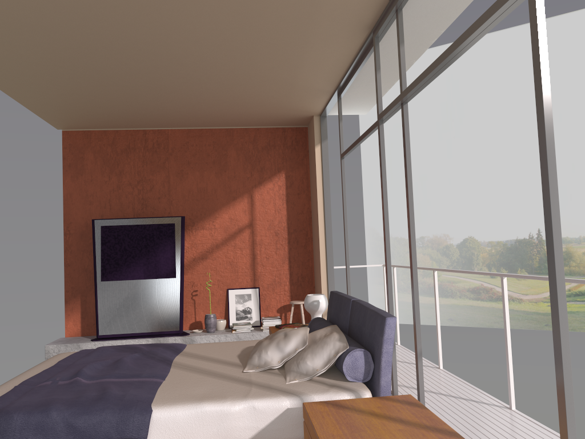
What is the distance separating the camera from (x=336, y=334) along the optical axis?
10.3 feet

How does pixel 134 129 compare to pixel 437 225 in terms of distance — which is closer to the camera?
pixel 134 129

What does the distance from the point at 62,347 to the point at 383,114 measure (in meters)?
4.95

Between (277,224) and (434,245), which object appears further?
(434,245)

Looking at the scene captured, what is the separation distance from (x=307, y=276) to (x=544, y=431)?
4.34 metres

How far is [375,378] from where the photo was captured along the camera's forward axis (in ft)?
9.40

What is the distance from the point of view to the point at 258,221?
734 cm

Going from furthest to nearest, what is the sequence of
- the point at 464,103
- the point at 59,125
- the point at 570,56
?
the point at 464,103
the point at 570,56
the point at 59,125

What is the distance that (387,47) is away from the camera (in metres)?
4.68

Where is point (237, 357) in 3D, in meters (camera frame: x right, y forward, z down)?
(-0.40, 3.68, 1.00)

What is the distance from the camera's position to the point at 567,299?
20.1 m

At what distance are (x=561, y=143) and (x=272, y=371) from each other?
68.0 ft

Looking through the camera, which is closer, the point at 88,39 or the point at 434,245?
the point at 88,39

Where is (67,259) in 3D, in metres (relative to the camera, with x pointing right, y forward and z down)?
(-3.12, 7.02, 0.56)

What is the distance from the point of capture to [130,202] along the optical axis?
7.16 m

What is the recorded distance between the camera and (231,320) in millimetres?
7119

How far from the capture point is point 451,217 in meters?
22.7

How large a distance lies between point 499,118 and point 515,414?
20.3 metres

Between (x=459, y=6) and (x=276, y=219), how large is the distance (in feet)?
13.5

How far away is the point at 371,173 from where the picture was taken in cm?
2486

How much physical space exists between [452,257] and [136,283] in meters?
18.4

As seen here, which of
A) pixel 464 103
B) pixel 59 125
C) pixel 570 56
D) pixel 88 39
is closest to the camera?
pixel 88 39

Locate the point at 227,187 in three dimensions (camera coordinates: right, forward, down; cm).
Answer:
(-95, 732, -47)
